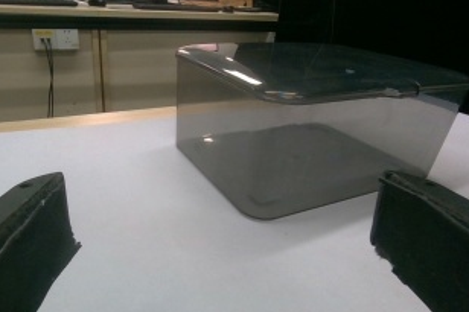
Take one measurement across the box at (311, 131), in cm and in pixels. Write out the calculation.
True size ≈ 25.3 cm
Edges: (177, 131), (448, 131)
Apparent size = 448 − 177 = 271 px
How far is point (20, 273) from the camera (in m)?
0.07
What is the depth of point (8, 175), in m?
0.29
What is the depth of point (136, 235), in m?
0.23
